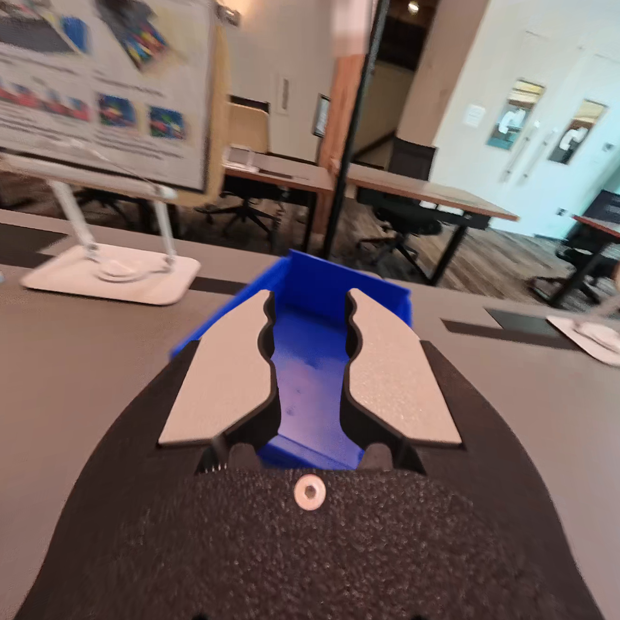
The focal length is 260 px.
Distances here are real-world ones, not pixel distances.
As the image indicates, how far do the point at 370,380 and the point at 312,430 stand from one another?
0.258 metres

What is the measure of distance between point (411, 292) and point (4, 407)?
2.315ft

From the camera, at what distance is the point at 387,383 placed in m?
0.077

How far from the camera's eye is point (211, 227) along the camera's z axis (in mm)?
2405

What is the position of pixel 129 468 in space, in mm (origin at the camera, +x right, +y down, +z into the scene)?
(-39, 34, 56)

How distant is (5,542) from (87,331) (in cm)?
22.9

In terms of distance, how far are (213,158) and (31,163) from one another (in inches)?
8.94

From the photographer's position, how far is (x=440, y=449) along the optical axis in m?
0.061

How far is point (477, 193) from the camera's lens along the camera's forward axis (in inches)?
177.35

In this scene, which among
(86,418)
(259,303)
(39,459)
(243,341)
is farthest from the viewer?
(86,418)

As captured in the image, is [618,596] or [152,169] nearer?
[618,596]

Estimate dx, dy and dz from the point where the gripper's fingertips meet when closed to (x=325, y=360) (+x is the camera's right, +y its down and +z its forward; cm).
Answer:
(2.3, 8.6, 25.4)

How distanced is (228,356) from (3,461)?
0.302m

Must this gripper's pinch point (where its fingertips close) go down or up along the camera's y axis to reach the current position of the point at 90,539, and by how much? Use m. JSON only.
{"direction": "down", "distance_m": 0.050}

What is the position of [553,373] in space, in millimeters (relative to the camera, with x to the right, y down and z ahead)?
(479, 124, 512)

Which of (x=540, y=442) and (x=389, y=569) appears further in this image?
(x=540, y=442)

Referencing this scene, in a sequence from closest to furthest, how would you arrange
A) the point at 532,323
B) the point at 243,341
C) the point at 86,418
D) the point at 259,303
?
1. the point at 243,341
2. the point at 259,303
3. the point at 86,418
4. the point at 532,323

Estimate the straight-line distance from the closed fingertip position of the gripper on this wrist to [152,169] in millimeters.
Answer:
358

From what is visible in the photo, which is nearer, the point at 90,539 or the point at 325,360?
the point at 90,539

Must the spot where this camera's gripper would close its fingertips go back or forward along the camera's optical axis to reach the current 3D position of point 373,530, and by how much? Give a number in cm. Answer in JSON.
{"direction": "back", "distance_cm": 9.9}

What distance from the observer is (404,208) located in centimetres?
172.6

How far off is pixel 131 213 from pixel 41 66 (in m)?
2.425

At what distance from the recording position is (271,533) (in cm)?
4.4

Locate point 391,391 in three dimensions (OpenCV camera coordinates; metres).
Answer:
(0.023, 0.023, 0.074)

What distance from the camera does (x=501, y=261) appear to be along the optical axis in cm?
336.0

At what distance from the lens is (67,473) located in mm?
229

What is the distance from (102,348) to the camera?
33.8cm
